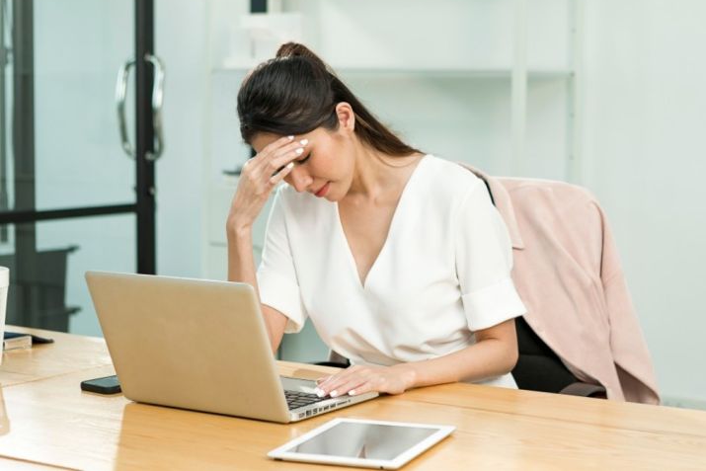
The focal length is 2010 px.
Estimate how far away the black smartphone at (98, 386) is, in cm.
361.9
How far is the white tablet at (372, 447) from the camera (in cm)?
320.6
